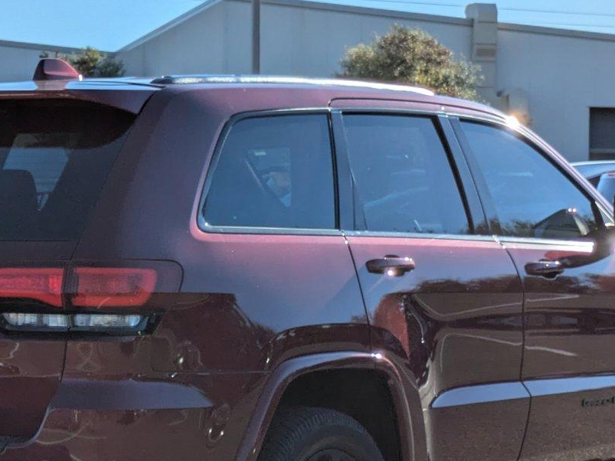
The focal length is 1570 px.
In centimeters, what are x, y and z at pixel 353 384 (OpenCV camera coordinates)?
(14, 47, 483)

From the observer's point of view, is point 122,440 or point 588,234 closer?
point 122,440

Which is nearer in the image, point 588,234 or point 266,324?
point 266,324

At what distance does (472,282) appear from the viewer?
5263 mm

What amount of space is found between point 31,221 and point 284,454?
97cm

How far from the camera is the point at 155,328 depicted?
4.07m

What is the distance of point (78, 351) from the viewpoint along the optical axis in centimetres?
403

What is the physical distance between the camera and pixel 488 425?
5.30 meters

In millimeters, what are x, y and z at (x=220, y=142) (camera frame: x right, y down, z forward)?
(-253, -256, 4568)

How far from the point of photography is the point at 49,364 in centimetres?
404

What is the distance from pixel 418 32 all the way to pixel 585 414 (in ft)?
125

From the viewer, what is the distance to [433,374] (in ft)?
16.5

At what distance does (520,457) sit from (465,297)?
0.71 meters

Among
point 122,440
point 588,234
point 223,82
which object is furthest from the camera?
point 588,234

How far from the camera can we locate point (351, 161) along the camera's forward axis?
5.09m

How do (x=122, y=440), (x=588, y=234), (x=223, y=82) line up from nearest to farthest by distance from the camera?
1. (x=122, y=440)
2. (x=223, y=82)
3. (x=588, y=234)

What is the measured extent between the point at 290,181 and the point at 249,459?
949 millimetres

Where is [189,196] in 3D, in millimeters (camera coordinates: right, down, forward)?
(-325, -94, 4341)

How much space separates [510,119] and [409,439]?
1.58m

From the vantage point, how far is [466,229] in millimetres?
5435

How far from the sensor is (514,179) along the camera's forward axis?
5.85 metres

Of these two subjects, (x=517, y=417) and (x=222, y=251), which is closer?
(x=222, y=251)

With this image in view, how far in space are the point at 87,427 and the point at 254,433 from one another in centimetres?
50
